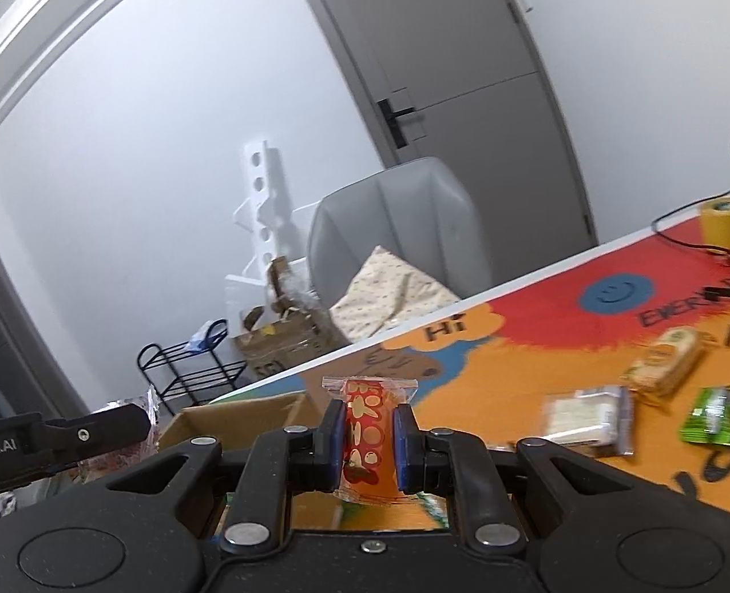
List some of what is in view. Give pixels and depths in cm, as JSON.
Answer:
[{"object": "slim red sachet", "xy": [367, 441], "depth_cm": 12.3}, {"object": "green packet", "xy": [710, 418], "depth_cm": 21.0}, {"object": "white wrapped bar", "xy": [590, 418], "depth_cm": 27.1}, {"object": "tan biscuit pack", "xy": [665, 361], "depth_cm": 28.1}, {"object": "yellow tape roll", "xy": [727, 221], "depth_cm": 36.6}]

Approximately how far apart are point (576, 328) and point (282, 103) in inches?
71.78

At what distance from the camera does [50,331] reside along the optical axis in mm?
2330

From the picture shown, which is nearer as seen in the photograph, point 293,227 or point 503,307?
point 503,307

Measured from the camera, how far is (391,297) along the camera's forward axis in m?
1.11

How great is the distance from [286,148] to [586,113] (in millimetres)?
1358

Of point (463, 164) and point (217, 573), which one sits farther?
point (463, 164)

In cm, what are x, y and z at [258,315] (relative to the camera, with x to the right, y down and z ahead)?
(-50.0, 8.7, 197.4)

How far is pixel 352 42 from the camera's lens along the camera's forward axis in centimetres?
172.0

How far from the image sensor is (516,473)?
0.09m

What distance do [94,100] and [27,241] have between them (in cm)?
108.2

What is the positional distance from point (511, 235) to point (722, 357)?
182.3 centimetres

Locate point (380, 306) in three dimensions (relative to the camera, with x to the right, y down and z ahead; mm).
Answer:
(41, 26, 1107)

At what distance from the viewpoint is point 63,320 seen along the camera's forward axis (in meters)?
2.38

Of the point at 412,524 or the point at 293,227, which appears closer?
the point at 412,524

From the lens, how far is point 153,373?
240.6 cm

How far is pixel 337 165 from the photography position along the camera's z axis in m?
1.95

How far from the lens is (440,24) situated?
1.66 meters
